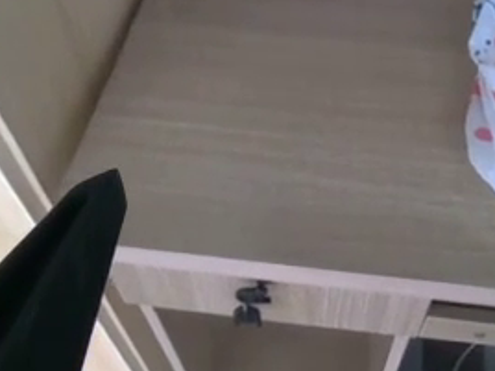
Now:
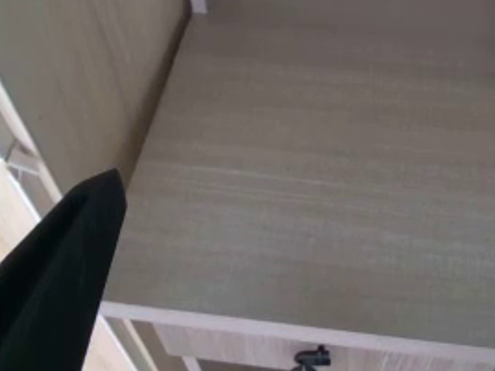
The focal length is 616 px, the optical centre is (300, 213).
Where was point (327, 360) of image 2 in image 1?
[267, 298]
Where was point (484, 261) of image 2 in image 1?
[414, 202]
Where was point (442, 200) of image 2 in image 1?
[377, 148]
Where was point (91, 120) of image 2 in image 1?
[44, 72]
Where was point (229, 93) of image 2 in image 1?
[182, 54]
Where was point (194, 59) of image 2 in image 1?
[151, 24]
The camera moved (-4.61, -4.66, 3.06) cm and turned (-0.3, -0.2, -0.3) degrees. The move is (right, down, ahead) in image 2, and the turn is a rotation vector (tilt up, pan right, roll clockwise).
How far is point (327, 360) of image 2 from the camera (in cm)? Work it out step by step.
Same point in image 1: (267, 298)
Lens distortion: small
Without the rotation = (267, 298) rotated by (0.3, 0.2, 0.3) degrees = (269, 295)
Parallax in y = 295 − 360 = -65 px
Pixels from centre = 295 − 213 = 82 px
Depth = (focal length × move down − pixels from centre × move ahead) / parallax = (616 × (-4.66) − 82 × 3.06) / (-65) = (-2870.56 − 250.92) / (-65) = -3121.48 / (-65) = 48.0 cm
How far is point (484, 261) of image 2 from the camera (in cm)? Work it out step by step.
Same point in image 1: (414, 202)
Lens distortion: small
Without the rotation = (414, 202) rotated by (0.3, 0.2, 0.3) degrees = (416, 199)
Parallax in x = 416 − 484 = -68 px
Pixels from centre = 416 − 300 = 116 px
Depth = (focal length × move right − pixels from centre × move ahead) / parallax = (616 × (-4.61) − 116 × 3.06) / (-68) = (-2839.76 − 354.96) / (-68) = -3194.72 / (-68) = 47.0 cm
